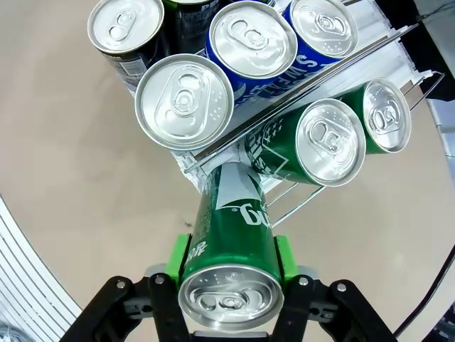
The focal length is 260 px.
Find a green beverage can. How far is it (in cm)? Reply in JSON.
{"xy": [229, 292], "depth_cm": 10.4}
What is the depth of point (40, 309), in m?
0.255
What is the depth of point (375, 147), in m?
0.151
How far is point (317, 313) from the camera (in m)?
0.097
